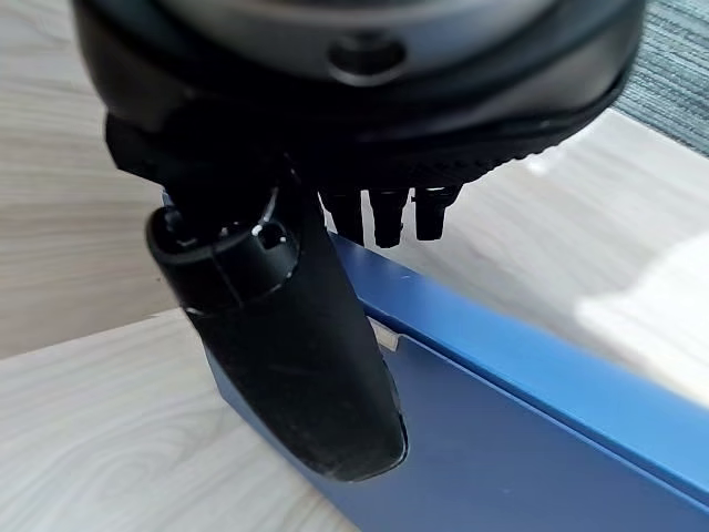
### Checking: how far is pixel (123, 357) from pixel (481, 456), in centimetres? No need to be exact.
32 centimetres

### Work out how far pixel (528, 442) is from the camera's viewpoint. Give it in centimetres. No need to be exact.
10 centimetres

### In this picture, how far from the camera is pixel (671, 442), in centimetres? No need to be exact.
8 centimetres

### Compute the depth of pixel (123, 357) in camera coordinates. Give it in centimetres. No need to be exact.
31 centimetres

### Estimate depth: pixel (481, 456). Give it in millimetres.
115 millimetres

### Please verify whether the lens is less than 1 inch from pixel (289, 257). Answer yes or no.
no

